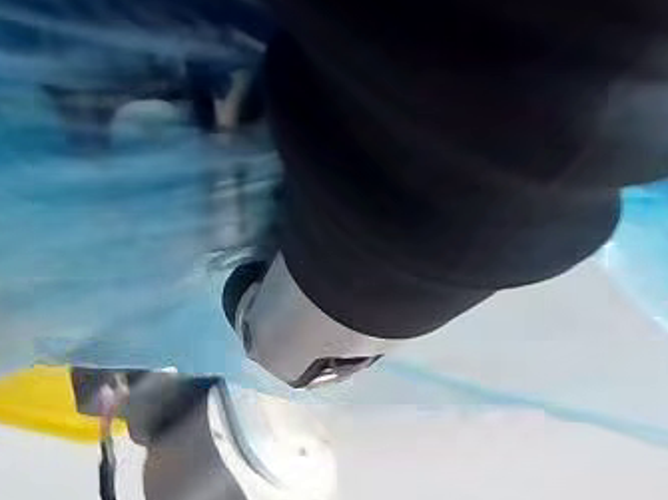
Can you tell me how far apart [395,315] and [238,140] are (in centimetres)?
4.4

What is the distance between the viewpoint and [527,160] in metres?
0.064

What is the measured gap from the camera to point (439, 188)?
0.229 feet

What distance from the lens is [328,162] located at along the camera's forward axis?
0.252ft

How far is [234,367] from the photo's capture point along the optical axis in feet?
0.581

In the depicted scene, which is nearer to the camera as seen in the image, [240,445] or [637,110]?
[637,110]

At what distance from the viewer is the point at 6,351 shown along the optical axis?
149 millimetres

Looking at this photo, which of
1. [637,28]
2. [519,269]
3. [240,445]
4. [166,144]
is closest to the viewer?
[637,28]

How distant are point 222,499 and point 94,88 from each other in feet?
0.558

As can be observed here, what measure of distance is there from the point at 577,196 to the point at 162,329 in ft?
0.389

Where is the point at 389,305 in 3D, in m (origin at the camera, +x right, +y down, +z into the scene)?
(0.009, 0.009, 0.093)

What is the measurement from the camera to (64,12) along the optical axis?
0.326ft

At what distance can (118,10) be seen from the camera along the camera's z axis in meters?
0.097

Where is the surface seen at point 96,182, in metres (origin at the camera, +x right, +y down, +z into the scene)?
(-0.047, -0.013, 0.117)

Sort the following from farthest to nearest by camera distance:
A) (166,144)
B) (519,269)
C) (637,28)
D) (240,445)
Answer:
(240,445) → (166,144) → (519,269) → (637,28)

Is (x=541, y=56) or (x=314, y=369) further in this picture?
(x=314, y=369)

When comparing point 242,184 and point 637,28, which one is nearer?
point 637,28

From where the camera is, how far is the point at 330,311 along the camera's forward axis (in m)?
0.104

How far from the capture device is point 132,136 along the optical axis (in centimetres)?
11.3

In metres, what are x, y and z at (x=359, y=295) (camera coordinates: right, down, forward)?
(0.004, 0.007, 0.095)

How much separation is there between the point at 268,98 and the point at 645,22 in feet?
0.153

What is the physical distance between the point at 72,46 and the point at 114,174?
0.024 metres

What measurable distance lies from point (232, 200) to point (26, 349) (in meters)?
0.073
